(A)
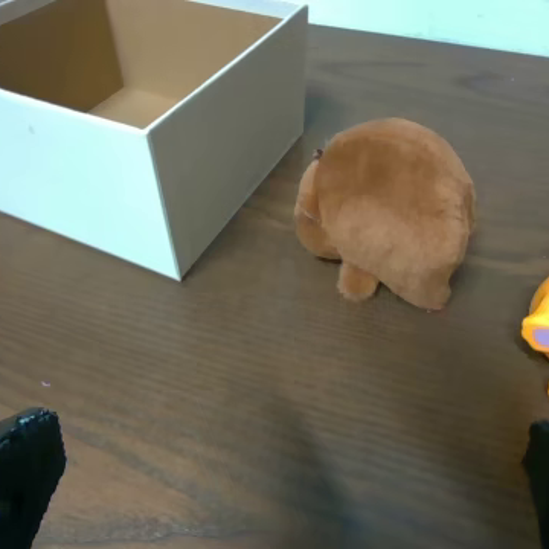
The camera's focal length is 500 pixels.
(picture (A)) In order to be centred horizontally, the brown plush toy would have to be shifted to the left.
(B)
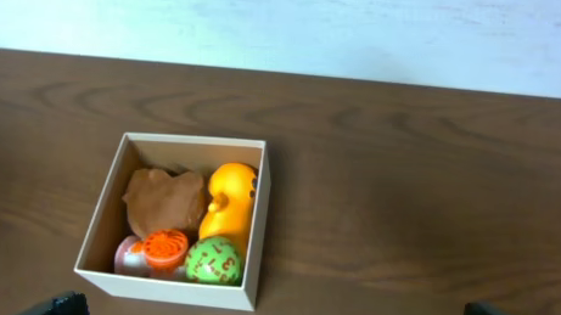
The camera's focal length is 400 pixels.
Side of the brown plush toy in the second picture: left.
